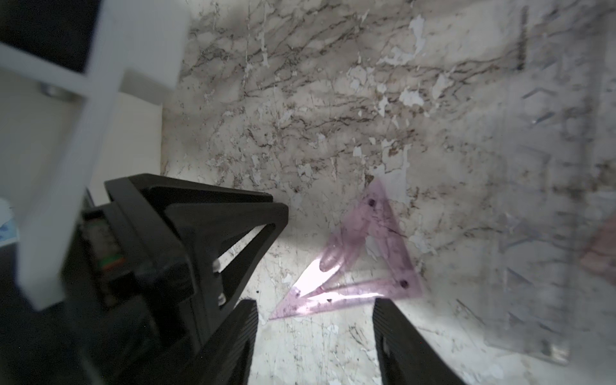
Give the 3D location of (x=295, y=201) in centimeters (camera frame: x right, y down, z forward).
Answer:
(-1.0, 0.7, 15.5)

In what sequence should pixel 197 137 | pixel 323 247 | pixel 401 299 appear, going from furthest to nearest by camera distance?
pixel 197 137
pixel 323 247
pixel 401 299

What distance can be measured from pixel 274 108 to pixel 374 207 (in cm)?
9.8

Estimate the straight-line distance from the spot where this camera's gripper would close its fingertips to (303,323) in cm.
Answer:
7.2

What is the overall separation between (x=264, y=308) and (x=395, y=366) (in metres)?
0.117

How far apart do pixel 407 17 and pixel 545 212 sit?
0.115 m

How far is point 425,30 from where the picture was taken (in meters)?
0.116

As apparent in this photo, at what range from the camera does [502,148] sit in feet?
0.341

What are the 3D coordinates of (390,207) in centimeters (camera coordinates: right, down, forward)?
(4.8, 0.9, 12.7)

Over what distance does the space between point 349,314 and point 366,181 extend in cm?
8.1

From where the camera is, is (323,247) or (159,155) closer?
(323,247)

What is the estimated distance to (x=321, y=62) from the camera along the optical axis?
143mm

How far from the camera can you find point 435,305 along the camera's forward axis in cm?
11.9

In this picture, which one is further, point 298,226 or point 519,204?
point 298,226

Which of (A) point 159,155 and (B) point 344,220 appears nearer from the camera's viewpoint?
(B) point 344,220

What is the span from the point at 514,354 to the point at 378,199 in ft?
0.309

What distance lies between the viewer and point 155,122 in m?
0.208

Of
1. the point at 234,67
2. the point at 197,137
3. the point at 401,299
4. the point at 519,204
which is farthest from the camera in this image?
the point at 197,137

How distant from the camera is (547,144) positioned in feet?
0.318

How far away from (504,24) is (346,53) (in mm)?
77

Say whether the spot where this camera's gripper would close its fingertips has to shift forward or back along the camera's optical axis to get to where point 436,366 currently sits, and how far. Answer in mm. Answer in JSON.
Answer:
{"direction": "back", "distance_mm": 36}

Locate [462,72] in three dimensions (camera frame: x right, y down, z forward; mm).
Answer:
(78, -57, 110)

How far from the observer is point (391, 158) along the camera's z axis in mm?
126

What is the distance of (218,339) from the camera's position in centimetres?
6.9

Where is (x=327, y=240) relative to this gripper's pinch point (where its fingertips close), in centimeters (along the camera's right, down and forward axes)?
(1.1, -2.0, 5.0)

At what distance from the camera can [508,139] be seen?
10.3 cm

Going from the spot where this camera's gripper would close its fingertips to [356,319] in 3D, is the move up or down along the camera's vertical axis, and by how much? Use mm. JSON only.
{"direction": "down", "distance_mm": 26}
